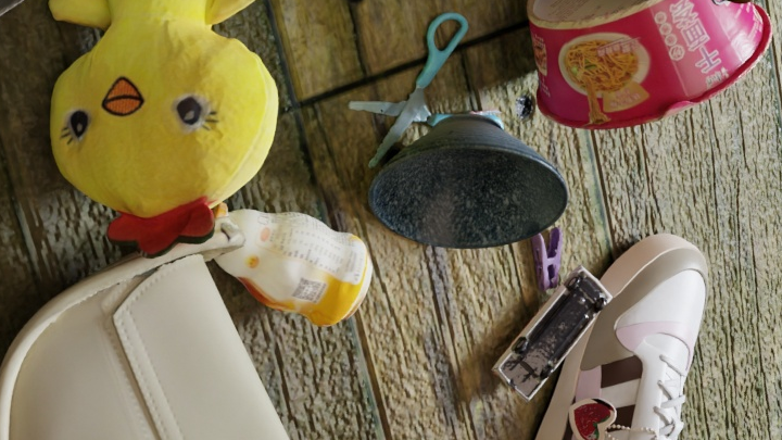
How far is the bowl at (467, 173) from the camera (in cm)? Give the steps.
Edge pixels: (369, 188), (567, 188)
True size parallel to the image plane: about 13.9 cm
Size in pixels = 567 - 369 = 198 px
Focal length: about 1000 px
Depth = focal length * true size / size in pixels = 1000 * 13.9 / 198 = 70.2 cm
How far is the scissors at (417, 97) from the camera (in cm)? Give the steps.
Edge pixels: (367, 165), (501, 120)
True size parallel to the image plane: about 10.3 cm
Size in pixels = sqrt((501 - 367)^2 + (165 - 120)^2) = 141 px
Depth = focal length * true size / size in pixels = 1000 * 10.3 / 141 = 73.0 cm
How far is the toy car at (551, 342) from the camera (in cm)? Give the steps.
Edge pixels: (596, 277), (508, 386)
True size parallel to the image plane: about 11.0 cm
Size in pixels = sqrt((596 - 508)^2 + (386 - 277)^2) = 140 px
Depth = focal length * true size / size in pixels = 1000 * 11.0 / 140 = 78.6 cm
